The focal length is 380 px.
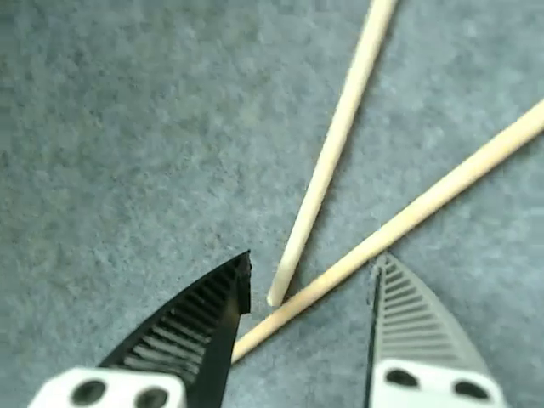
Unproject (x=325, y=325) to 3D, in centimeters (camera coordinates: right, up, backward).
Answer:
(1.7, -3.9, -12.5)

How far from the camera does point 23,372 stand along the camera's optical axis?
0.198 metres

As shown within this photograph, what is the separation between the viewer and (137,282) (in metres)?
0.151

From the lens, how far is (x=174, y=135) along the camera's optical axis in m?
0.128

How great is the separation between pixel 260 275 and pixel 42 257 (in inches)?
4.10

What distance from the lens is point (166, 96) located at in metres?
0.126

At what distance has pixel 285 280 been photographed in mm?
128

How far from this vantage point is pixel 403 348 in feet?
0.276

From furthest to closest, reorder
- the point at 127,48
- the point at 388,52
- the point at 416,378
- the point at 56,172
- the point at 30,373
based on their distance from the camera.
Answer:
the point at 30,373
the point at 56,172
the point at 127,48
the point at 388,52
the point at 416,378

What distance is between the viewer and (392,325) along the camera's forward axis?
91 mm

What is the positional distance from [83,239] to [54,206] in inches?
0.73

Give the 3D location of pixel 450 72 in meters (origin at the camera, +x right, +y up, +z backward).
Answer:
(0.046, 0.034, -0.099)

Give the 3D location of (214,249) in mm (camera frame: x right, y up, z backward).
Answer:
(-20, -16, -133)

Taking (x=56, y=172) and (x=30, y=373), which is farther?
(x=30, y=373)

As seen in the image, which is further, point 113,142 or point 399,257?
point 113,142

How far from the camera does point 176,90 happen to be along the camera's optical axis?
124mm

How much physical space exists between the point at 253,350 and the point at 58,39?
0.437ft

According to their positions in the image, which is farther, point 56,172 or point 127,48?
point 56,172

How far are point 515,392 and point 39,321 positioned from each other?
0.194 meters

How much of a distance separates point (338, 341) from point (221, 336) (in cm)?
4.4

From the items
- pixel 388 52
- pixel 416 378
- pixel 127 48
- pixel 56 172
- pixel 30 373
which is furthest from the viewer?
pixel 30 373

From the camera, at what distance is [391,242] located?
4.46 inches
